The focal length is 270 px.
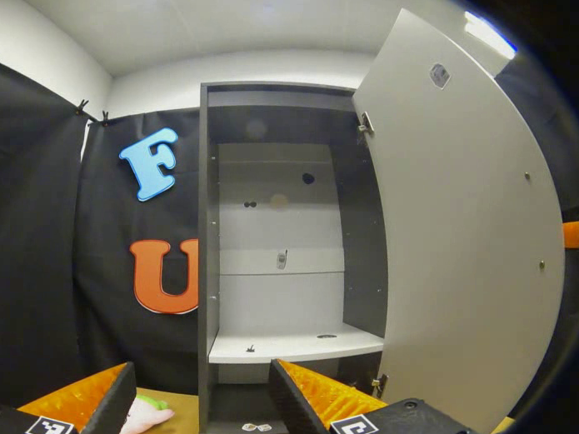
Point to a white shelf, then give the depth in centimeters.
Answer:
(292, 346), 44.6 centimeters

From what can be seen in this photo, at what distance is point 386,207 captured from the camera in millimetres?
485

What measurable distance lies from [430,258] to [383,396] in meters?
0.283

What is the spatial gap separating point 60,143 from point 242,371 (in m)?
1.097

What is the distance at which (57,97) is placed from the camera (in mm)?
653

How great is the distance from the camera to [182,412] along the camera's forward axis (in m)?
0.526

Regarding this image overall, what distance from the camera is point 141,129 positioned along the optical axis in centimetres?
96.6

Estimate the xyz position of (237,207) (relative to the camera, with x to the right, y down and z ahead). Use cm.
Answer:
(-14.1, -2.9, 71.1)

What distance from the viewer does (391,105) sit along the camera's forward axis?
1.389 ft

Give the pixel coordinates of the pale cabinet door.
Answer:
(468, 261)

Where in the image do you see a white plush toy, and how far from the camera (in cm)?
(147, 414), 38.2 cm

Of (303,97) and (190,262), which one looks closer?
(303,97)

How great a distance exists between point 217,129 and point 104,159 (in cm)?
61.4

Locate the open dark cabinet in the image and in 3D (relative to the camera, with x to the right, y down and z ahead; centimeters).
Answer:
(206, 278), at (-12.5, 10.7, 38.1)

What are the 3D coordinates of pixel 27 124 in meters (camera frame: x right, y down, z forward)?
(-0.833, -0.419, 0.524)

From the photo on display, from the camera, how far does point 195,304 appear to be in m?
0.768

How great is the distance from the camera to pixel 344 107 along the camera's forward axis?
1.815 ft

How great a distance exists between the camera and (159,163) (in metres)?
0.931

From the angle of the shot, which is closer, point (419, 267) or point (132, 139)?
point (419, 267)

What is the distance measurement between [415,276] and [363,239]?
0.223m

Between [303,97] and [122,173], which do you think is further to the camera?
[122,173]
